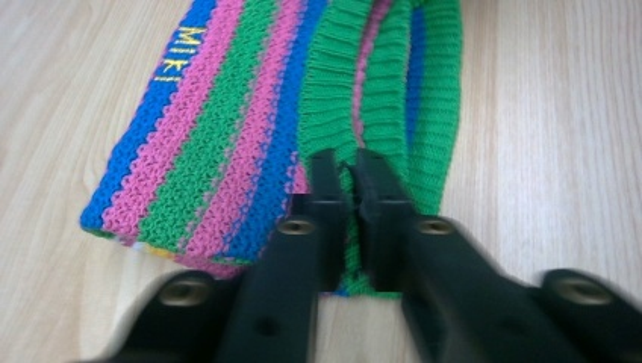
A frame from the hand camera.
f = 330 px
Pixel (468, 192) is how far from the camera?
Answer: Estimated at 12.9 cm.
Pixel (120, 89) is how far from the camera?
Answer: Estimated at 20.0 cm.
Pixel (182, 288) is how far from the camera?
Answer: Estimated at 6.2 cm.
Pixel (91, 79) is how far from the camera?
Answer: Estimated at 20.9 cm.
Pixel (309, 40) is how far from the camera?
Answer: Estimated at 14.5 cm.
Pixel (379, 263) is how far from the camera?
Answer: Estimated at 8.2 cm.
